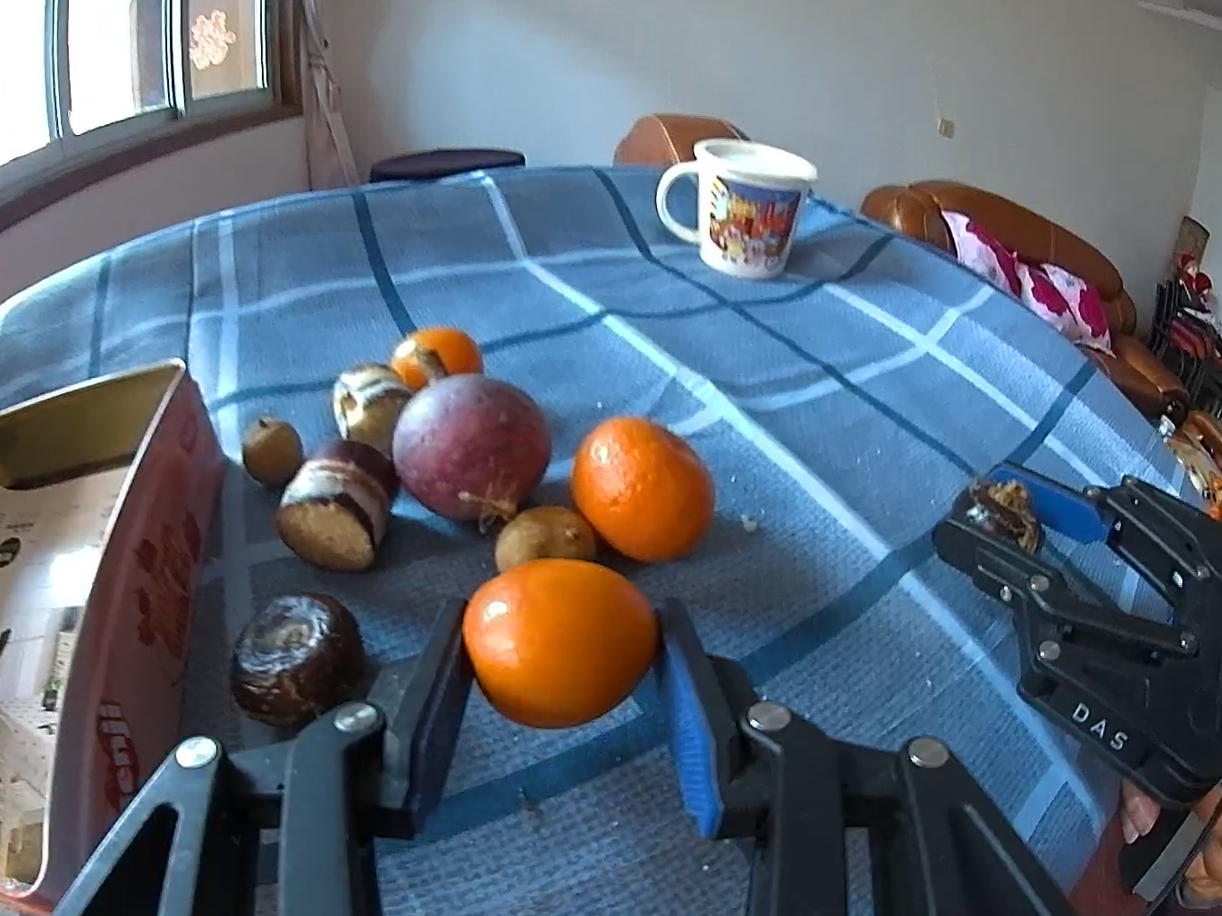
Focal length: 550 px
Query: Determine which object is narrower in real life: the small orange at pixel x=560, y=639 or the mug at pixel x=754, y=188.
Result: small orange
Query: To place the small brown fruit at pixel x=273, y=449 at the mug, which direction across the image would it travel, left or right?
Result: right
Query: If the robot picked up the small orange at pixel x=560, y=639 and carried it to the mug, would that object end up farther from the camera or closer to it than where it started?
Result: farther
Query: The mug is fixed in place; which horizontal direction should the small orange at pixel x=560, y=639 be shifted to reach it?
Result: right
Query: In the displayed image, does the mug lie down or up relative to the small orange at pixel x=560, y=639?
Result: up
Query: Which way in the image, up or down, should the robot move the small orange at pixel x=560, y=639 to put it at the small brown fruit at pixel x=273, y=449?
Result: up
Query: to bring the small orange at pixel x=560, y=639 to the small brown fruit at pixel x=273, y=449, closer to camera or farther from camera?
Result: farther
